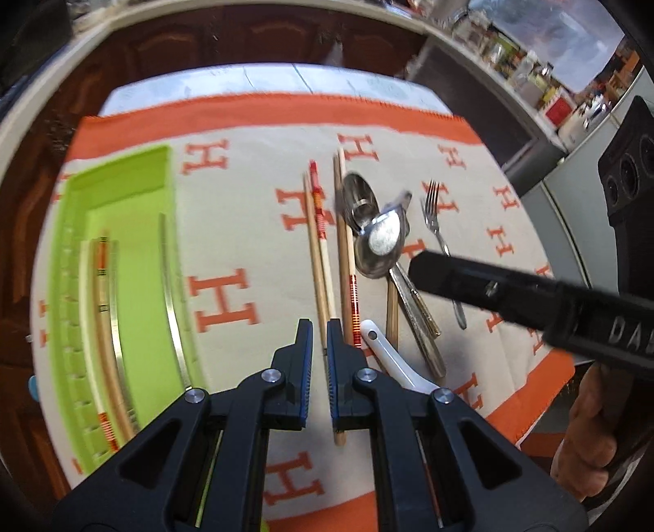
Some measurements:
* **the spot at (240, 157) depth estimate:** 235 mm
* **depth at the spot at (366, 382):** 73 mm
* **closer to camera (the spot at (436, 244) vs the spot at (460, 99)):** the spot at (436, 244)
